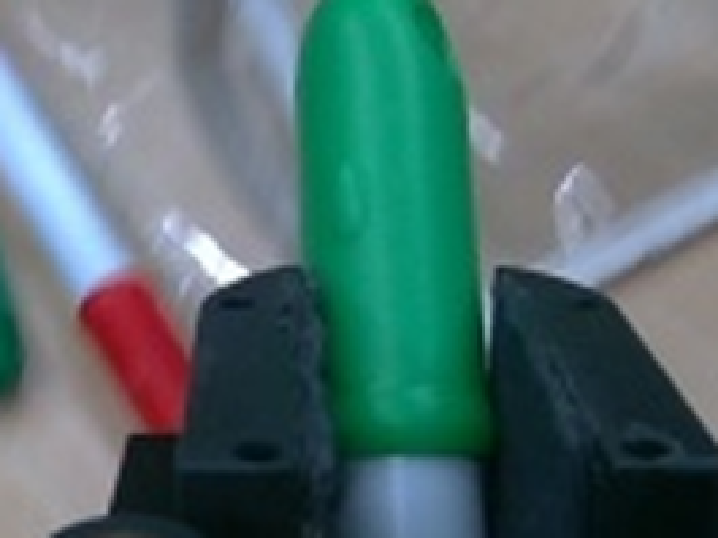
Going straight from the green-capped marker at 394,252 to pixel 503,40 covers 23.1 centimeters.
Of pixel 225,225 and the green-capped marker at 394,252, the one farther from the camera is pixel 225,225.
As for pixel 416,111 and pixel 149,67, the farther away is pixel 149,67.
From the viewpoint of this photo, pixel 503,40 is 32.4 centimeters away.
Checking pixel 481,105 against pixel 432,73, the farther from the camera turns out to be pixel 481,105.
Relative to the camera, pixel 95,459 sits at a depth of 22.4 centimeters.
